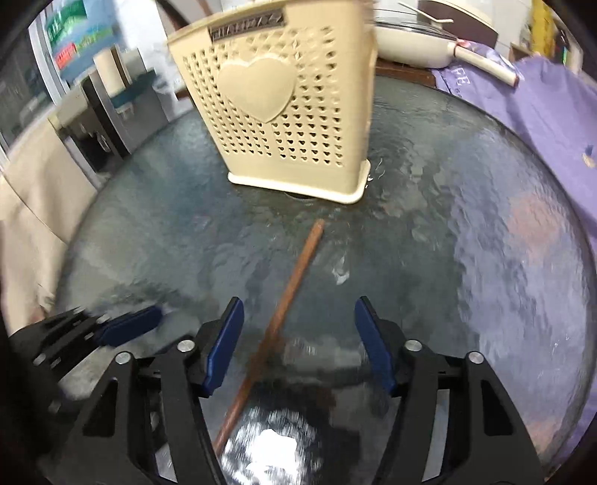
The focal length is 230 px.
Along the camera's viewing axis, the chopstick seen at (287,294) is 14.9 cm out.
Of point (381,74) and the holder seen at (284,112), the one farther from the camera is point (381,74).
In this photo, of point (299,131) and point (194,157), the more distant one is point (194,157).
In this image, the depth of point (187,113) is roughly 39.3 cm.
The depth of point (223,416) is 10.6 cm.
